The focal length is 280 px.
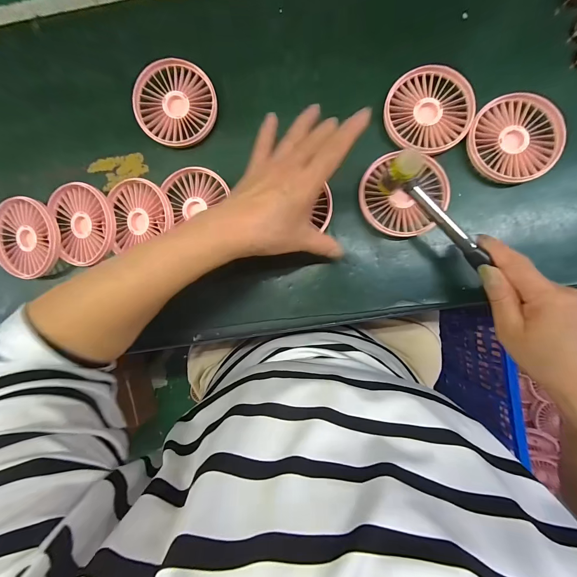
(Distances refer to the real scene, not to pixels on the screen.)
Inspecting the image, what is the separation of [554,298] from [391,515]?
0.20 meters

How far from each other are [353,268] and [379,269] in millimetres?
28

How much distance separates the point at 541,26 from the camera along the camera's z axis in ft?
1.39

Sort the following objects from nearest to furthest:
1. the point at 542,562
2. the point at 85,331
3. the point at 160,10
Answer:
the point at 542,562 → the point at 85,331 → the point at 160,10

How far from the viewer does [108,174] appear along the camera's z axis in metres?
0.33

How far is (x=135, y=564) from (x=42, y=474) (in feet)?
0.25

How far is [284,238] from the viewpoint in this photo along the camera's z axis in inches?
9.30

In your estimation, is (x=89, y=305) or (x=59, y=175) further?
(x=59, y=175)

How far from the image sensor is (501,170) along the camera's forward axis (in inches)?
11.52

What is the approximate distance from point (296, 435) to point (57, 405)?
0.16m

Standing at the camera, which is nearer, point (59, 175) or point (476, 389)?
point (59, 175)

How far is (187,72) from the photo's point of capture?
12.23 inches

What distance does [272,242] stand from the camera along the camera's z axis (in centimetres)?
23.1

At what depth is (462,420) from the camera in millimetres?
236

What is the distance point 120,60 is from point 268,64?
164 millimetres

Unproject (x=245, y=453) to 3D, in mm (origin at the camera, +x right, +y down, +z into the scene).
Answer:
(-27, 106, 180)

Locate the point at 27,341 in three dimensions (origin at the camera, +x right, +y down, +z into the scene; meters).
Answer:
(-0.188, 0.038, 0.202)

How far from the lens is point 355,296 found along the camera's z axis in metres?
0.31

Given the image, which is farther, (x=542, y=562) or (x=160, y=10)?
(x=160, y=10)

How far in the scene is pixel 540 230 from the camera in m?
0.29

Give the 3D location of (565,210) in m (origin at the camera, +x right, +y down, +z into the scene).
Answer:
(0.285, -0.080, 0.290)

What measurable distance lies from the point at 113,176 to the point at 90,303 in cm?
18.4

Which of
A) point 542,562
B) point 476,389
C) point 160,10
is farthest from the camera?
point 476,389
